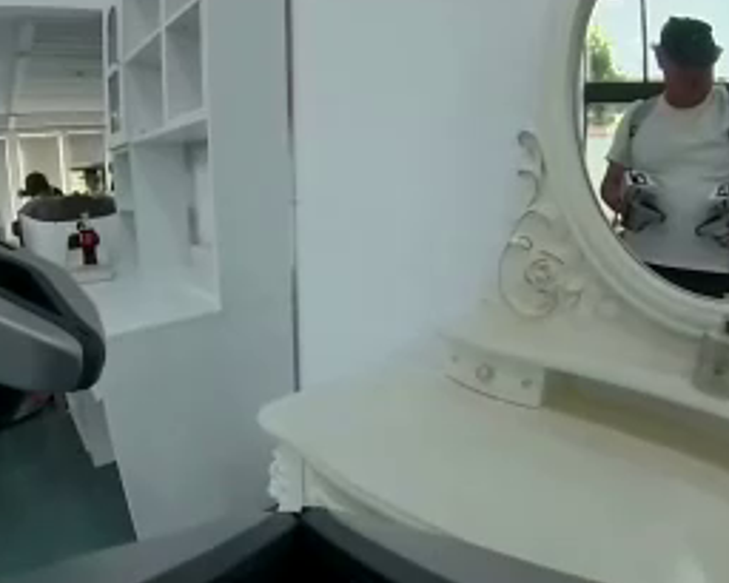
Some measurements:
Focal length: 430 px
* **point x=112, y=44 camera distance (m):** 1.520
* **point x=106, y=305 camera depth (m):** 1.157
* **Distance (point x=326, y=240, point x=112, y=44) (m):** 1.372
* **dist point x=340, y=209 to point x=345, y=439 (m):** 0.682
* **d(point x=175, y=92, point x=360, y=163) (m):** 0.671
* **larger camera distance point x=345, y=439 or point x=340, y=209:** point x=340, y=209
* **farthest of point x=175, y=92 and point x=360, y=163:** point x=175, y=92
